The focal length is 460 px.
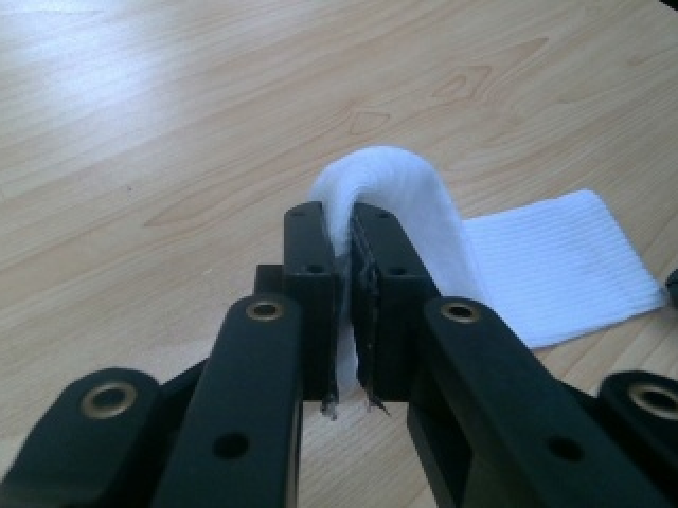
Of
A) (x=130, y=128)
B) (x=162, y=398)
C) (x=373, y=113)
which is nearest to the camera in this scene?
(x=162, y=398)

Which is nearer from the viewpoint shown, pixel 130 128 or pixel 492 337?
pixel 492 337

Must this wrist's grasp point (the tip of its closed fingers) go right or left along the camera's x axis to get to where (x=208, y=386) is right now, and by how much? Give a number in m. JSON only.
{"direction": "left", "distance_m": 0.019}

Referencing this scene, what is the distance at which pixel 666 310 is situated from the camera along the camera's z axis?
24.1 cm

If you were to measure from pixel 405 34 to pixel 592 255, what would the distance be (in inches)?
7.64

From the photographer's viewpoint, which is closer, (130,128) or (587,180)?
(130,128)

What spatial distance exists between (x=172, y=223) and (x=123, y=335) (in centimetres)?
5.8

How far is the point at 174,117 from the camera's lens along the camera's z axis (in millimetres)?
247

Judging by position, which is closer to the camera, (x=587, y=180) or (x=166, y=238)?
(x=166, y=238)

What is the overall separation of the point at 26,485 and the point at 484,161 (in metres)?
0.267

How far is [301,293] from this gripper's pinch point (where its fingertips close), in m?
0.031

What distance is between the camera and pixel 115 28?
27.7 centimetres

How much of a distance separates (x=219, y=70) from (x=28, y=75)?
0.106m

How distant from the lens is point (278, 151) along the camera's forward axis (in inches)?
9.73

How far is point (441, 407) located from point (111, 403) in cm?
5.1

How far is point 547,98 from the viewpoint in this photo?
0.318 metres

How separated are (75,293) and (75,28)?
0.186 metres

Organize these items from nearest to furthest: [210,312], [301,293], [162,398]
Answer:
[162,398]
[301,293]
[210,312]

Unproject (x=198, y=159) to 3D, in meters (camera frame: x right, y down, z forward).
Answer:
(-0.073, -0.049, 0.234)

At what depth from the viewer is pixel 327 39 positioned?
310 mm

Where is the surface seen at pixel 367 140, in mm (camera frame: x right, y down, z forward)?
(16, -65, 264)

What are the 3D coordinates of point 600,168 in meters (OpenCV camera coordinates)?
(0.157, -0.052, 0.288)

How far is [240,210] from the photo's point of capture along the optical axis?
0.729 feet

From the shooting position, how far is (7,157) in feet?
0.696

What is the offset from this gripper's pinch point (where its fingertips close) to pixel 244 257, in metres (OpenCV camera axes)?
(-0.045, -0.001, 0.097)

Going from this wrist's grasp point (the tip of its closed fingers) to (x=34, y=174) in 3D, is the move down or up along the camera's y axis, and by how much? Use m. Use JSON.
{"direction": "up", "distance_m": 0.040}

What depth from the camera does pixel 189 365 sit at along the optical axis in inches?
7.04
